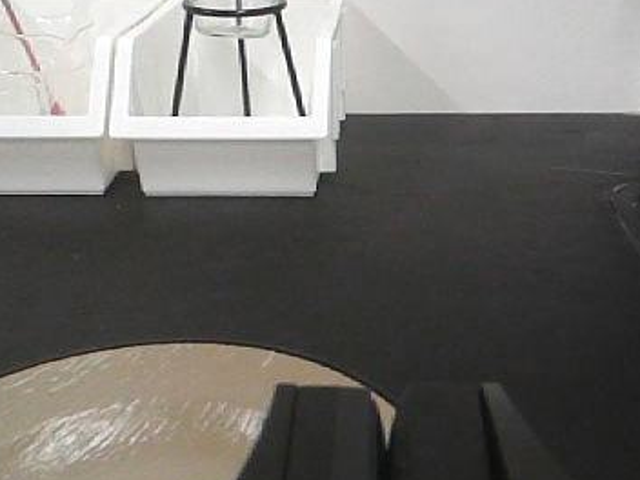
When you look at this picture and think about how far things are from the camera, which would you say is nearer, the spot at pixel (297,90) or the spot at pixel (613,428)? -> the spot at pixel (613,428)
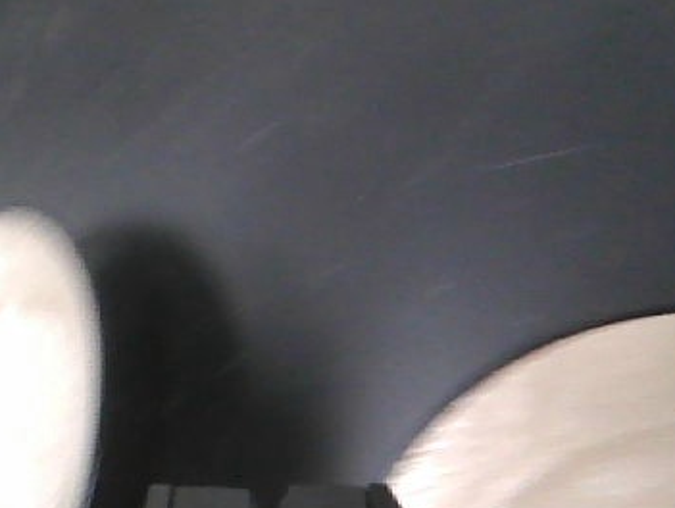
When you look at this picture and think about how far things are from the camera, which would you say is nearer, the spot at pixel (125,106) or the spot at pixel (304,370)? -> the spot at pixel (304,370)
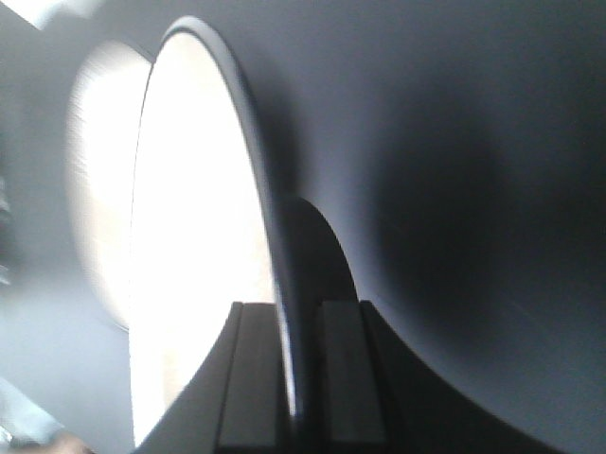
When you look at this picture and think about how far things are from the camera, which would you say is nearer, the spot at pixel (473,375) or the spot at pixel (551,47)? -> the spot at pixel (551,47)
